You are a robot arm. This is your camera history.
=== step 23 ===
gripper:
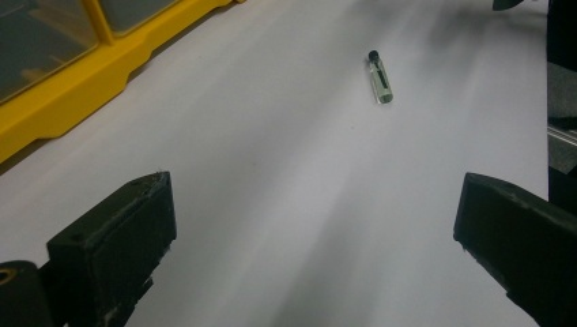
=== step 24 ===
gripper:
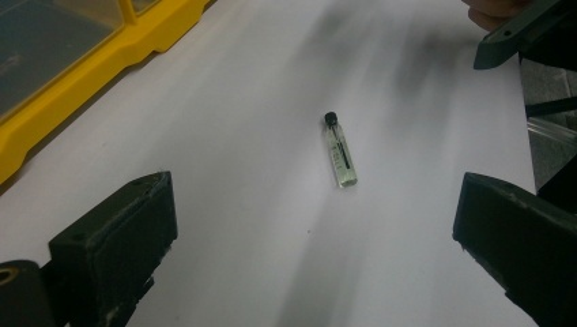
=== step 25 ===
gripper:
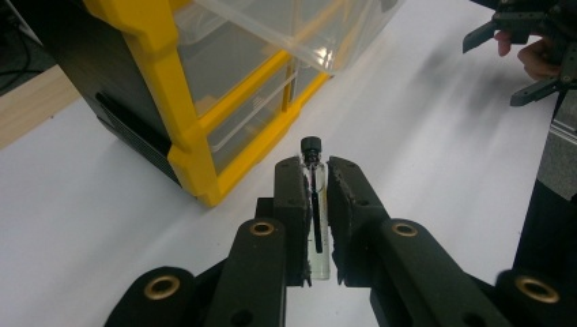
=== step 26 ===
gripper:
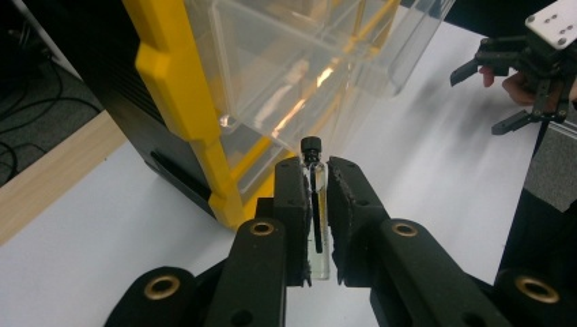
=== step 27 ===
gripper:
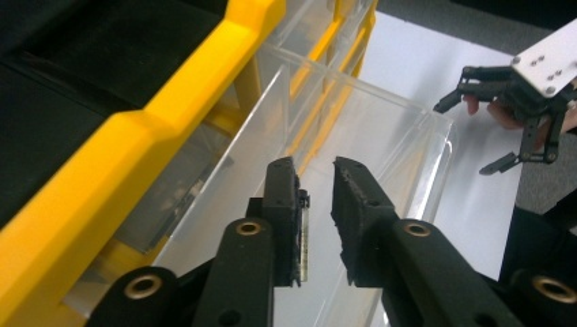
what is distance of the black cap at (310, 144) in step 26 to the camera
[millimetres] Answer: 99 millimeters
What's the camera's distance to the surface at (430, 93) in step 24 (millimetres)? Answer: 235 millimeters
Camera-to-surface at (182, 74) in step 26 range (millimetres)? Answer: 143 millimeters
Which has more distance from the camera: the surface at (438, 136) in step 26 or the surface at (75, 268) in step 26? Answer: the surface at (438, 136) in step 26
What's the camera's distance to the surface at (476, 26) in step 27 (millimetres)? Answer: 1356 millimeters
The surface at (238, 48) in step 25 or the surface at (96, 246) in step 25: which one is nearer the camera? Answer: the surface at (238, 48) in step 25
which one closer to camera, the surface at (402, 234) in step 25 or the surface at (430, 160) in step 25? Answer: the surface at (402, 234) in step 25
